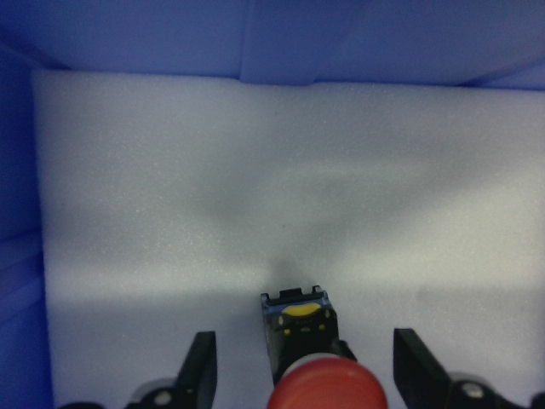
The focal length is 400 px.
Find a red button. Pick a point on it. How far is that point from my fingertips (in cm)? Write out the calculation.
Where the fingertips would meet: pixel (303, 347), depth ≈ 16.0 cm
Red button: pixel (326, 383), depth ≈ 12.3 cm
Ahead = object depth - fingertip depth = 12.3 - 16.0 = -3.7 cm
Right of the fingertips ≈ 0.4 cm
Down from the fingertips ≈ -0.2 cm
Total distance = √(ahead² + right² + down²) = √((-3.7)² + 0.4² + (-0.2)²) = 3.7 cm
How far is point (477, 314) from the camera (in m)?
0.208
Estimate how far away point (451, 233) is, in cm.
20.3
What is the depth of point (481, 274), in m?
0.206
